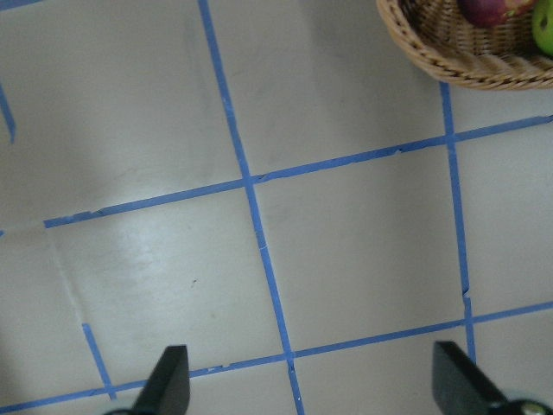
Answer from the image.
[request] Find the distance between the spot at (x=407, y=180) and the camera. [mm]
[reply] Roughly 467 mm.
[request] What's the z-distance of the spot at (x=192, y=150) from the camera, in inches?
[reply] Roughly 18 in.
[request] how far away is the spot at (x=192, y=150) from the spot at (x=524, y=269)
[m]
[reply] Roughly 0.43 m.
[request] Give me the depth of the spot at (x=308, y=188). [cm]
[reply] Roughly 47 cm.
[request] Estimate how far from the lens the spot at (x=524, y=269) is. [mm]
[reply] Roughly 502 mm.
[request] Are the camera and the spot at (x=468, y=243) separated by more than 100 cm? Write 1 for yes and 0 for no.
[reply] 0
